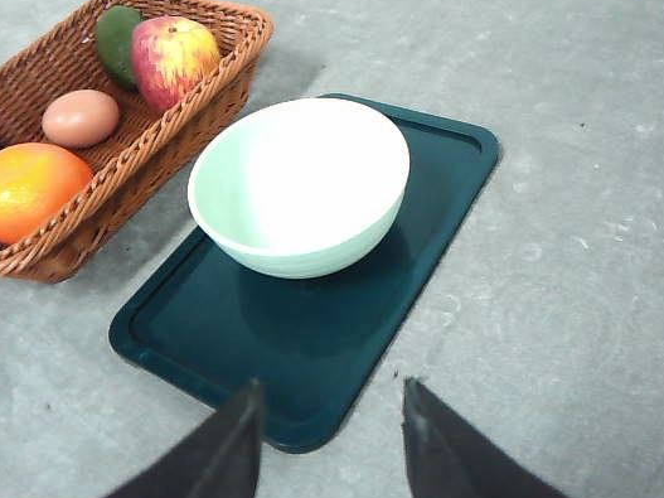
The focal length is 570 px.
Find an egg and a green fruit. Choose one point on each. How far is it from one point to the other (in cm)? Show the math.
Egg: pixel (81, 119), depth: about 44.3 cm
Green fruit: pixel (116, 23), depth: about 48.0 cm
Gap across the image: about 9.1 cm
Depth gap = 48.0 - 44.3 = 3.7 cm
Straight-line distance = sqrt(gap across the image^2 + depth gap^2) = sqrt(9.1^2 + 3.7^2) = 9.8 cm
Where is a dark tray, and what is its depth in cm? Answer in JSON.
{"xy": [209, 325], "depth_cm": 35.0}
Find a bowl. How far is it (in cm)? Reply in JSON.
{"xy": [296, 191], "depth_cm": 39.5}
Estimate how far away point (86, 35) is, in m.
0.500
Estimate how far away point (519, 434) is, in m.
0.288
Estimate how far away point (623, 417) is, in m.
0.285
